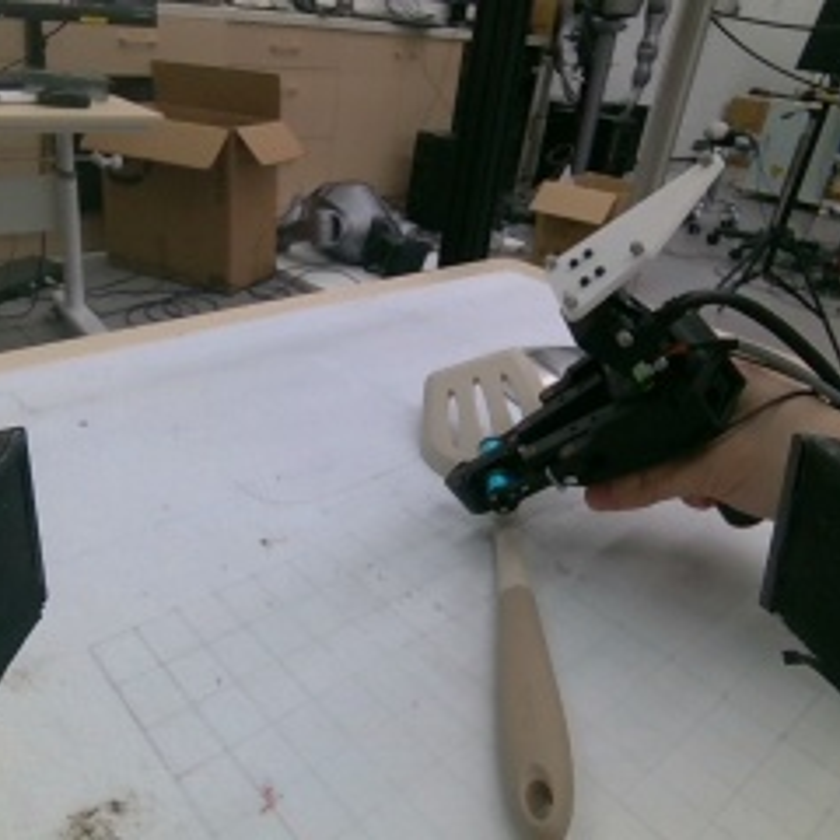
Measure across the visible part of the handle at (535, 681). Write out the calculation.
Actual size ≈ 2.1 cm
Edge pixels: (499, 684), (555, 680)
Size in pixels = √((555 − 499)² + (684 − 680)²) = 56 px
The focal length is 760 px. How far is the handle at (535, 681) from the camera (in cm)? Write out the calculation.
Depth = focal length × actual size ÷ size in pixels = 760 × 2.1 ÷ 56 = 28.5 cm
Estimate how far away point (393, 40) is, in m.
3.085
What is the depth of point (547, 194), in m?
2.731
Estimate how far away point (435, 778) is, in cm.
26.4
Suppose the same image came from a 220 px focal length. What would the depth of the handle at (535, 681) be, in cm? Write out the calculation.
Depth = focal length × actual size ÷ size in pixels = 220 × 2.1 ÷ 56 = 8.2 cm
